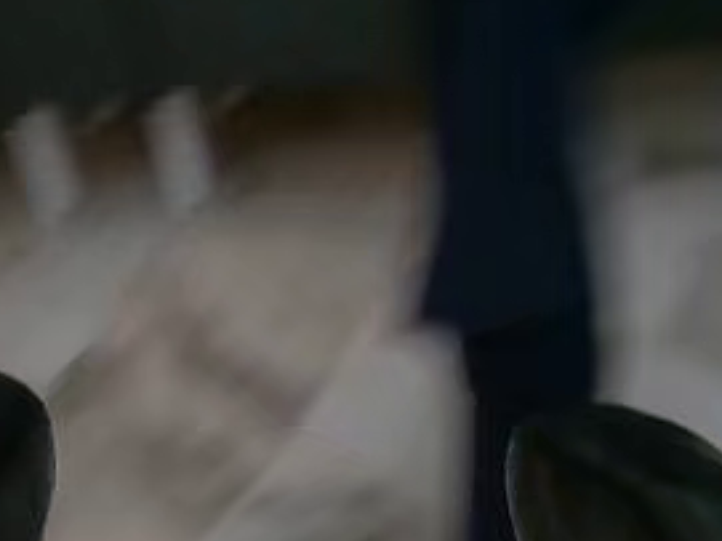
Which one's further back, the point at (315,534) or the point at (691,473)?
=> My answer is the point at (315,534).
The point at (544,537) — depth? Roughly is fine.
=> Maybe 96 millimetres.
i need the depth for the point at (38,473)
Roughly is fine.
=> Depth: 98 millimetres.
Taking depth into account, what's the distance between the point at (579,446) and the point at (691,473)? Roughly is fine.
=> roughly 11 millimetres
Please report the distance between the lens and the point at (22,422). Roughly is fine.
=> That's 94 millimetres.
